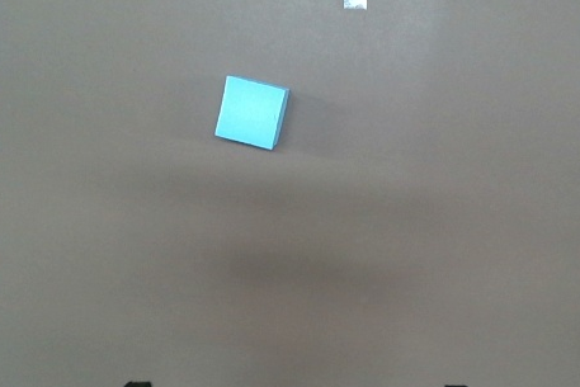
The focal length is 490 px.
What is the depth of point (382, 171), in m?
0.569
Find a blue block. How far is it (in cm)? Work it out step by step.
Location: (253, 108)
Edges: (221, 106), (282, 119)
Apparent size = sqrt((282 - 221)**2 + (119 - 106)**2) = 62 px
Real size ~ 6.2 cm
Distance from the camera = focal length * real size / apparent size = 490 * 6.2 / 62 = 49.0 cm
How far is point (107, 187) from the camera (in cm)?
56.7
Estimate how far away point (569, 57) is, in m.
0.539
